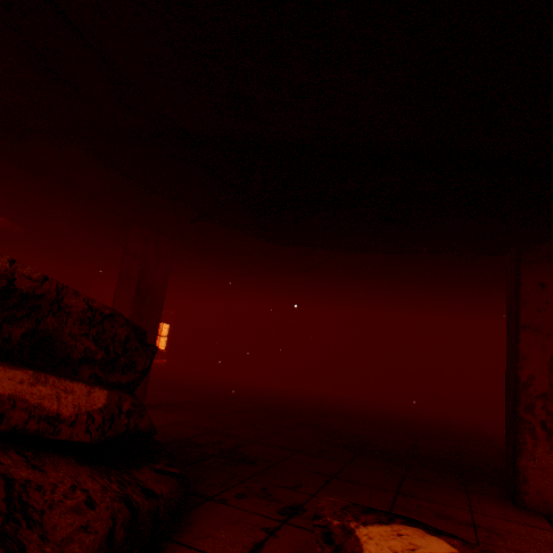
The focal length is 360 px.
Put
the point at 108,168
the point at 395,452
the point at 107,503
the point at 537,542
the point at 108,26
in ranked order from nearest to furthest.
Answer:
the point at 107,503 < the point at 108,26 < the point at 537,542 < the point at 108,168 < the point at 395,452

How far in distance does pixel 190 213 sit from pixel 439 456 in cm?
420

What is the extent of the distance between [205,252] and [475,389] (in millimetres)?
8332

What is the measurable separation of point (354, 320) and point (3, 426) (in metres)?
10.9

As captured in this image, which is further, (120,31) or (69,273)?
(69,273)

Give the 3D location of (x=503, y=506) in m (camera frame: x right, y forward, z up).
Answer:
(1.87, 2.85, -1.90)

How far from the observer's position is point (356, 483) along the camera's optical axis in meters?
3.07

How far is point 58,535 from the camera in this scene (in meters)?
1.21

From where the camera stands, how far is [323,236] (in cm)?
362

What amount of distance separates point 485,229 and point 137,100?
274cm

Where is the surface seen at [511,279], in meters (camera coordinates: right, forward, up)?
(2.35, 3.50, -0.03)

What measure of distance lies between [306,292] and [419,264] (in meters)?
4.33

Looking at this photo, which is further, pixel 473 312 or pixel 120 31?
pixel 473 312

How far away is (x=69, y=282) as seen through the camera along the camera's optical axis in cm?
1001

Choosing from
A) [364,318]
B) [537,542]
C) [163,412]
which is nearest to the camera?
[537,542]

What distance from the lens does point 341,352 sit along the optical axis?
453 inches

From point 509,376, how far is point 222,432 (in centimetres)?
321

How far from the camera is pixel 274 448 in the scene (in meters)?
3.91

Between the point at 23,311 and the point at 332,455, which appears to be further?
the point at 332,455

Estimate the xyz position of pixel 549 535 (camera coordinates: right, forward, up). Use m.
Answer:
(1.90, 2.38, -1.81)

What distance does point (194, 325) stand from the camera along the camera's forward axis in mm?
14154

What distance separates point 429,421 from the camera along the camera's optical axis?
7.44 meters

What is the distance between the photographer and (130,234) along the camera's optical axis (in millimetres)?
5544
